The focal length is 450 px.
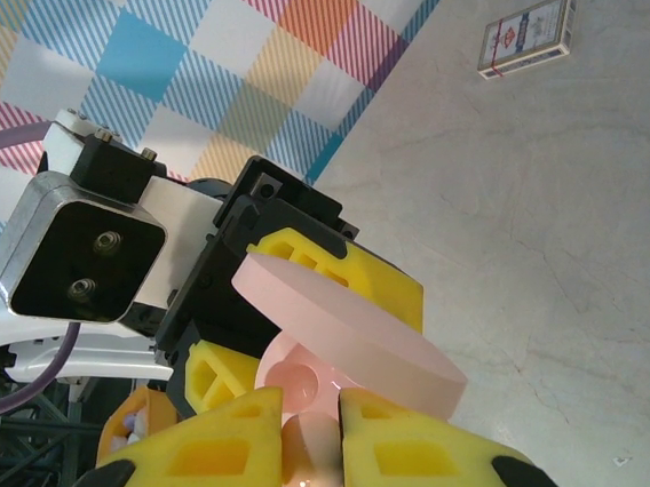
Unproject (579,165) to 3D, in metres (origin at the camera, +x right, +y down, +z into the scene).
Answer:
(0.219, -0.067, 0.394)

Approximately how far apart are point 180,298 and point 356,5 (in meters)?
0.587

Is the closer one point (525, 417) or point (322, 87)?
point (525, 417)

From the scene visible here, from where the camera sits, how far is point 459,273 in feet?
1.487

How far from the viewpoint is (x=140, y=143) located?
63.3cm

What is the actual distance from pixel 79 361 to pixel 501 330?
38.2 centimetres

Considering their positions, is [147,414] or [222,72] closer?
[222,72]

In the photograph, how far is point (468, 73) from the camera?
0.529 metres

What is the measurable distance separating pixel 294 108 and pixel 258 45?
0.357 ft

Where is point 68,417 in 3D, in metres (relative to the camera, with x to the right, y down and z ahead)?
(-2.023, 1.375, 3.426)

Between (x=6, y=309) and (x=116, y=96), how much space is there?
36.5 cm

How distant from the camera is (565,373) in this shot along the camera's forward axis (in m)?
0.351

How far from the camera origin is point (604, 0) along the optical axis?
16.73 inches

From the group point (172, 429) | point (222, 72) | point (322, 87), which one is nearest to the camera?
point (172, 429)

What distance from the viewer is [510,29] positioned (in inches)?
18.74

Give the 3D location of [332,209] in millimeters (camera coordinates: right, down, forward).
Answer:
(3, -15, 199)

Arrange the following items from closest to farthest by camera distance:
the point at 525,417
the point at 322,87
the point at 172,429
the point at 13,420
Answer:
the point at 172,429 < the point at 525,417 < the point at 322,87 < the point at 13,420

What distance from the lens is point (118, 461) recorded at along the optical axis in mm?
62

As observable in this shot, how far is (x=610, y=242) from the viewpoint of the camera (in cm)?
35.6

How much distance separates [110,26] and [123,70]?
0.174 feet

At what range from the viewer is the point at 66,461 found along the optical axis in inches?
129.20

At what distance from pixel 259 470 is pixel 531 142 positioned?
448 mm

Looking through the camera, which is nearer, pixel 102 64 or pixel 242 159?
pixel 102 64
